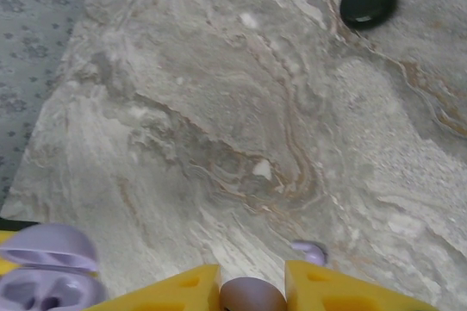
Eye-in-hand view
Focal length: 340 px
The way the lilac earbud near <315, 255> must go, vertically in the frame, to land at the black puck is up.
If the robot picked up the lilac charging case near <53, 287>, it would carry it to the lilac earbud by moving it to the right in the frame.
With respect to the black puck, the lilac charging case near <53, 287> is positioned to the left in the frame.
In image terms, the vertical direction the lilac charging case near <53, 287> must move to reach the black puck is up.
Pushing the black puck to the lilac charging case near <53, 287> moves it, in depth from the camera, closer
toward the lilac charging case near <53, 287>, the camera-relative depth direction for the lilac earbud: closer
